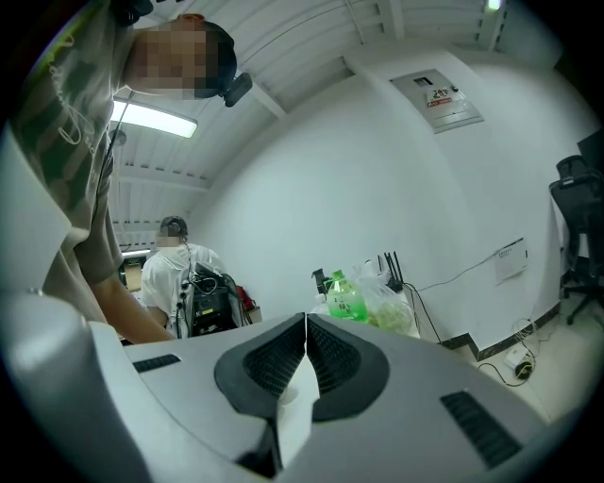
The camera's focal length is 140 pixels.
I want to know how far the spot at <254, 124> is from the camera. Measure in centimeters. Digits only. 146.5
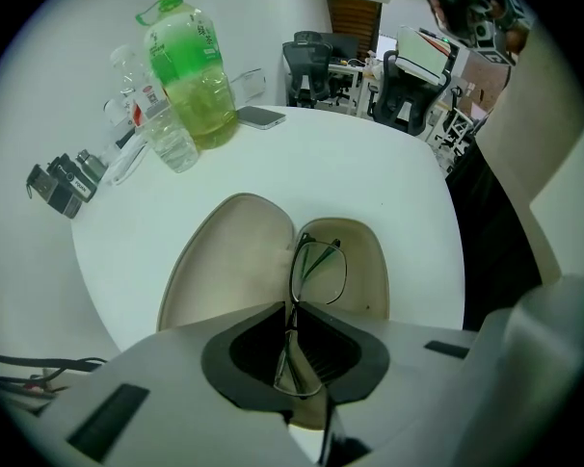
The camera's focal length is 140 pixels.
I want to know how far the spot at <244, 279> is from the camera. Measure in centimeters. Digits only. 12.6
